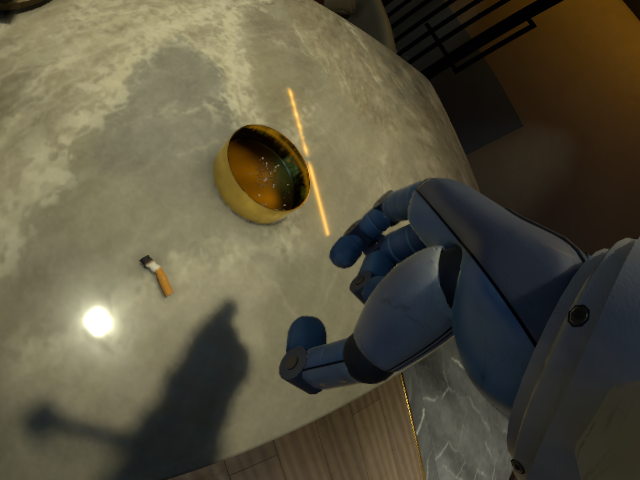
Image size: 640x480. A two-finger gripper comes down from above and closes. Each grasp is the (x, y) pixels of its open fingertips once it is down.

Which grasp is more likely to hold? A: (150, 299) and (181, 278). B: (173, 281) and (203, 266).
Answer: A

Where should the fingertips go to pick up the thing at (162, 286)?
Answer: [[138, 229], [179, 323]]

